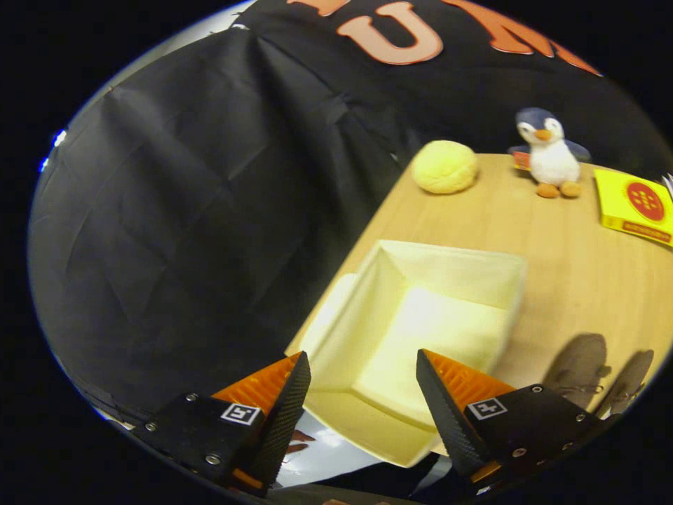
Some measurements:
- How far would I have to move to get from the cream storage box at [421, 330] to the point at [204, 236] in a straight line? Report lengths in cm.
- ~69 cm.
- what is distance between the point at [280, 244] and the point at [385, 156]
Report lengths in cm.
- ~60 cm.
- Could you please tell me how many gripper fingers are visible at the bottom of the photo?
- There are two gripper fingers visible.
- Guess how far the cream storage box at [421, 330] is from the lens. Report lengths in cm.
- ~34 cm.
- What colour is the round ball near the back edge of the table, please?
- The ball is yellow.
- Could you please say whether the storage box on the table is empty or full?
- It is empty.
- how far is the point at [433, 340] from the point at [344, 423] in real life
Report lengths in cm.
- ~20 cm.
